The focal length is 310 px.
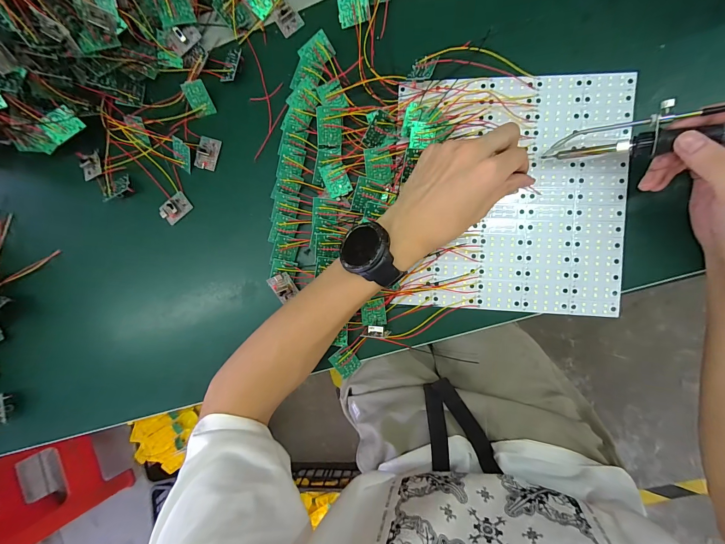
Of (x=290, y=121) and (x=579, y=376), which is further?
(x=579, y=376)

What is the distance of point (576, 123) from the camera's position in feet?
1.03

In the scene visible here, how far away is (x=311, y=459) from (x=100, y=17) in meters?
1.26

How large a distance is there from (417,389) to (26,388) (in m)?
0.54

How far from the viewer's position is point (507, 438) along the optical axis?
0.43 meters

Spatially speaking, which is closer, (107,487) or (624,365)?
(624,365)

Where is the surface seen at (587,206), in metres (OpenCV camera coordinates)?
(0.227, -0.066, 0.316)

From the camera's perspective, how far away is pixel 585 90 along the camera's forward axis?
1.022 ft

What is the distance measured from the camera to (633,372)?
3.312 ft

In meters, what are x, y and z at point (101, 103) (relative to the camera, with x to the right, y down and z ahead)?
(-0.304, -0.196, 0.365)

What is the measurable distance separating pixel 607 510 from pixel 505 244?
1.028 feet

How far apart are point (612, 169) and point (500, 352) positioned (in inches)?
11.21

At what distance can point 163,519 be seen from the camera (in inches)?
9.56

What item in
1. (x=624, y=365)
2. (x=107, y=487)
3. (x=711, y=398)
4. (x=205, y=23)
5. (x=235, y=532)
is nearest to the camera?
(x=235, y=532)

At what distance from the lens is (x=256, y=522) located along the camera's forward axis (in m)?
0.24

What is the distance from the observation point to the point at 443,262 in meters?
0.34

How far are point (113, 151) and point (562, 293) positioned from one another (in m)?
0.55

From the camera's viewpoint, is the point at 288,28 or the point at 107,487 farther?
the point at 107,487

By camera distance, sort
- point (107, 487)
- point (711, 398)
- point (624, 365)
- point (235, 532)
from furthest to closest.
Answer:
point (107, 487), point (624, 365), point (711, 398), point (235, 532)

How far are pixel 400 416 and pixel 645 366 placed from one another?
98.9 centimetres

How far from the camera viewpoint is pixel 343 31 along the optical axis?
13.56 inches

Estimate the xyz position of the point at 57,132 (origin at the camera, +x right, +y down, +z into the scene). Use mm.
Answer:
(-334, -153, 342)

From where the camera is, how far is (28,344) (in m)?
0.42
